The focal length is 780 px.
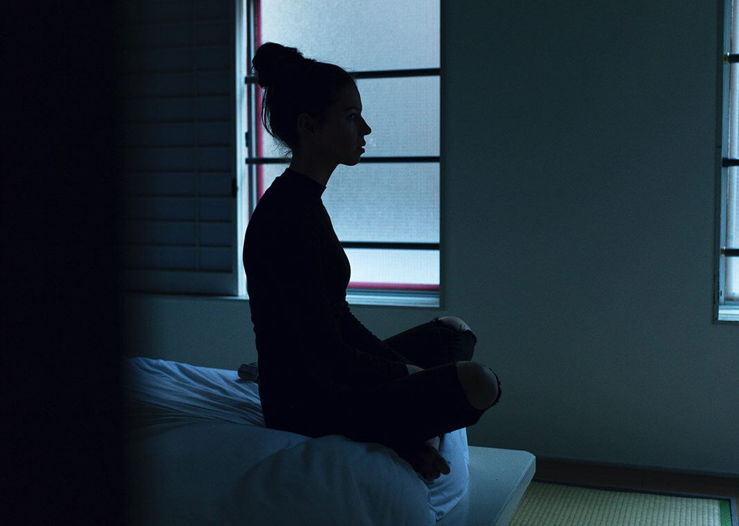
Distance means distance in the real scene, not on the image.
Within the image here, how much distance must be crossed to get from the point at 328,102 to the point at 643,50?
1.48 metres

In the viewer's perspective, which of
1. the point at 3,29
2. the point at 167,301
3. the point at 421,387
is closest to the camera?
the point at 3,29

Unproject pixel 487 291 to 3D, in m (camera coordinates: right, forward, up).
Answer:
(0.45, 2.97, -0.11)

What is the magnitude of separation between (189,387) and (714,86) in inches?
77.9

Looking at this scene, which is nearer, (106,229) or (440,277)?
(106,229)

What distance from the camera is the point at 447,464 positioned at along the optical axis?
1.66 meters

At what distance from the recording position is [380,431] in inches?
64.7

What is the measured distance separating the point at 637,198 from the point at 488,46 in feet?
2.55

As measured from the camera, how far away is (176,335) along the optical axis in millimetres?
3393

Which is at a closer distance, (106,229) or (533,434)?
(106,229)

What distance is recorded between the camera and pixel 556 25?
2.81 metres

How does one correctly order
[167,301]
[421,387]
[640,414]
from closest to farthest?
1. [421,387]
2. [640,414]
3. [167,301]

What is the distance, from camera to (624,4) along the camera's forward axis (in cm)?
273

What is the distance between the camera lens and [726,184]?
2734mm

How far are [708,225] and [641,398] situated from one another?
655 mm

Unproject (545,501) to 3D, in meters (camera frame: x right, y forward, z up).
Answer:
(0.56, 2.49, -0.76)

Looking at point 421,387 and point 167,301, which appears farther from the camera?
point 167,301

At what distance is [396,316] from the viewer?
10.1 feet

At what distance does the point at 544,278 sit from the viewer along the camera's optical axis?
289 centimetres

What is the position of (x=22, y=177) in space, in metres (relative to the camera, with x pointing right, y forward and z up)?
(-0.15, 0.34, 0.04)

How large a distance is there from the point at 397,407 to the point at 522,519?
37.9 inches

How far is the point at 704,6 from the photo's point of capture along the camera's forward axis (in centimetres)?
264

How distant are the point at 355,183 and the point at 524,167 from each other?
72cm
